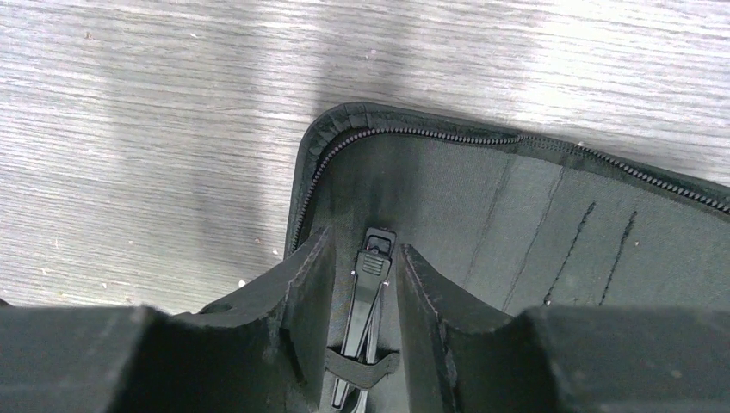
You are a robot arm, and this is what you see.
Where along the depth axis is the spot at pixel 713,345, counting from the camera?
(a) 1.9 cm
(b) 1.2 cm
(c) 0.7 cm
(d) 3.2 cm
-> d
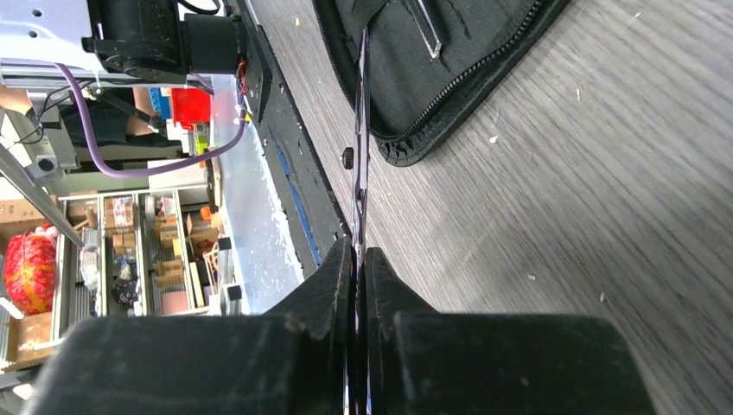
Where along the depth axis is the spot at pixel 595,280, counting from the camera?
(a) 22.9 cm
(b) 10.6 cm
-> b
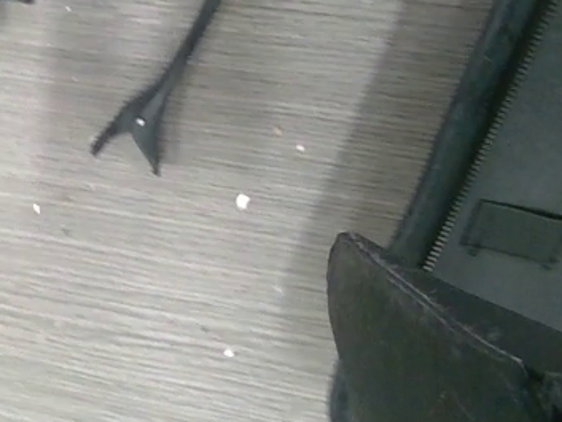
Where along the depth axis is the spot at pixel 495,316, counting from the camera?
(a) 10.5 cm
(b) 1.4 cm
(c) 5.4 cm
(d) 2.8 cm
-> a
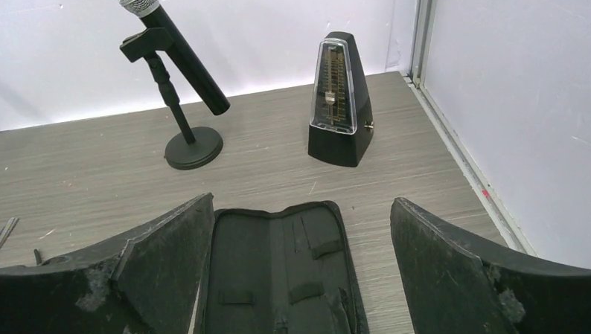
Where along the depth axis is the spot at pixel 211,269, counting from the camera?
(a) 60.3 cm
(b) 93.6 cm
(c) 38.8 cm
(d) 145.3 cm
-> c
